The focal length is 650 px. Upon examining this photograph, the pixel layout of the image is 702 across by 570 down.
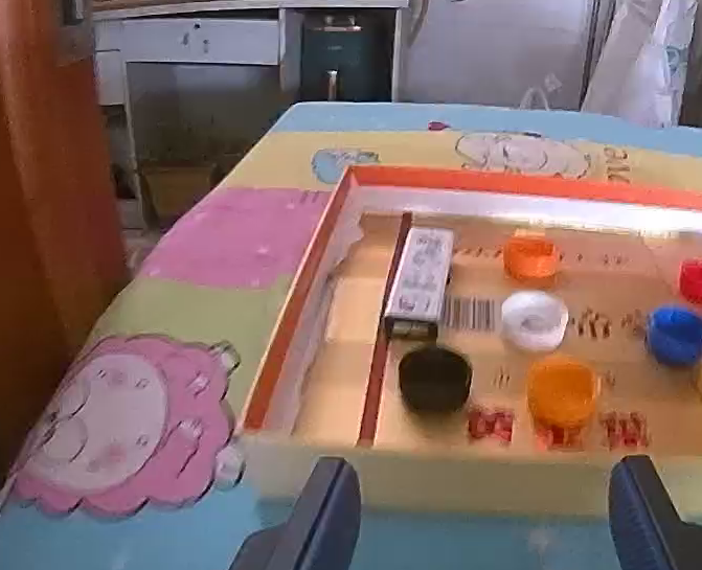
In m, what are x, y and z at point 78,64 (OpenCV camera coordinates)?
(-0.142, -0.109, 0.292)

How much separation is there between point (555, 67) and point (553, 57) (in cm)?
3.8

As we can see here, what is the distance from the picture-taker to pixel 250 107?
195.1cm

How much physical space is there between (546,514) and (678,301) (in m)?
0.161

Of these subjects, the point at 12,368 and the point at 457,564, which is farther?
the point at 12,368

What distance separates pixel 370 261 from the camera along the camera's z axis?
0.352m

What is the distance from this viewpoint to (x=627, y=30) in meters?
1.506

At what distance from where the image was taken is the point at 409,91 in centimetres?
214.2

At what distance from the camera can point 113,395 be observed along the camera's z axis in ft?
0.864

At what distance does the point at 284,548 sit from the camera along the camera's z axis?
91 millimetres

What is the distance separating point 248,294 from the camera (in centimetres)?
33.3

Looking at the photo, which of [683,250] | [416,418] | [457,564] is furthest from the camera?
[683,250]

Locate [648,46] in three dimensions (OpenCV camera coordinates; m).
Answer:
(0.680, -0.580, 1.333)

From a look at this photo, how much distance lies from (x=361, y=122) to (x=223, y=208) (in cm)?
20.3

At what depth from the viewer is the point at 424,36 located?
204.6 centimetres

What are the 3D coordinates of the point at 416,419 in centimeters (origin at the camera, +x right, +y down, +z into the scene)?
(2.5, 5.3, 25.0)

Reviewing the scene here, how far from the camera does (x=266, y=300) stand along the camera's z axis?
328 mm

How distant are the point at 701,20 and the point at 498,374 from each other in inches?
65.99

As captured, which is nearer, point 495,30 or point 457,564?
point 457,564

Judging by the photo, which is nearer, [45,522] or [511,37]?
[45,522]

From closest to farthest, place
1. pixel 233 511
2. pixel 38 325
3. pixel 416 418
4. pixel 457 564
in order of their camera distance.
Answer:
pixel 457 564, pixel 233 511, pixel 416 418, pixel 38 325

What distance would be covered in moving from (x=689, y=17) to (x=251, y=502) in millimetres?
1616

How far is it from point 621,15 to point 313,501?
5.975 feet
